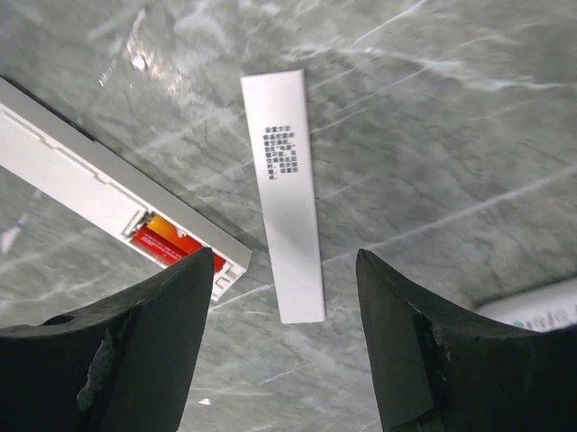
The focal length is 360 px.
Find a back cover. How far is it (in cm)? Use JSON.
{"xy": [288, 193], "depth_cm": 18.7}
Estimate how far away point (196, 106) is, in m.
0.171
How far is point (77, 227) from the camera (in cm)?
20.5
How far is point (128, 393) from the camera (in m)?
0.077
